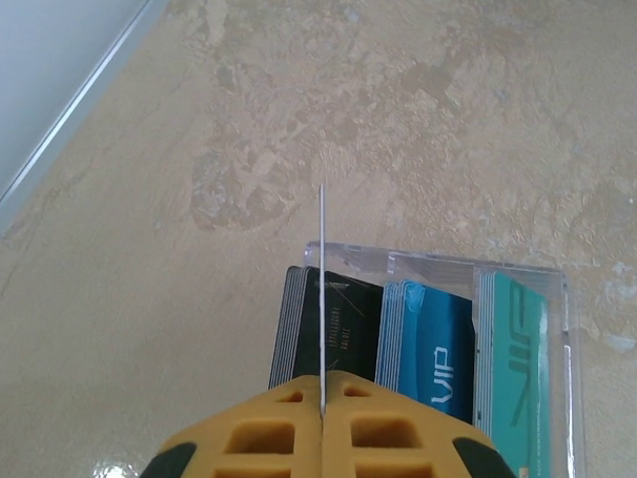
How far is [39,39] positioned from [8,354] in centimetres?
27.1

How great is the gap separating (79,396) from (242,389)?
10.4cm

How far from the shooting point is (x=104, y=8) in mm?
388

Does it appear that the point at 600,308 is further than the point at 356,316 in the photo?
Yes

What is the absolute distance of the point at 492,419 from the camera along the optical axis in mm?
141

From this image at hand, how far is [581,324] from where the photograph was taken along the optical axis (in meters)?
0.19

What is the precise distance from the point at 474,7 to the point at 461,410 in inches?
9.56

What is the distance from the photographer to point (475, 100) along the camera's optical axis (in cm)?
24.0

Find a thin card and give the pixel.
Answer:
[321,285]

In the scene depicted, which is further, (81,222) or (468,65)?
(81,222)

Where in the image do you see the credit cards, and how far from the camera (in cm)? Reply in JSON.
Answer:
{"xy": [431, 349], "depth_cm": 15.4}

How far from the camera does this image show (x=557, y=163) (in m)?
0.22

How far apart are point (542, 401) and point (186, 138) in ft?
0.84

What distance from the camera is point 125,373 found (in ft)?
0.78

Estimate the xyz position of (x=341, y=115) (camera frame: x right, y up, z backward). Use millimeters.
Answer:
(14, 78, -258)

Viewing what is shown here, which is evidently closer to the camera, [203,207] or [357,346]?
[357,346]

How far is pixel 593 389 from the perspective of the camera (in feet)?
0.59

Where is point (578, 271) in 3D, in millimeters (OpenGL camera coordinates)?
(126, -16, -197)

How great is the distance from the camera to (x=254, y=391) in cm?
21.6
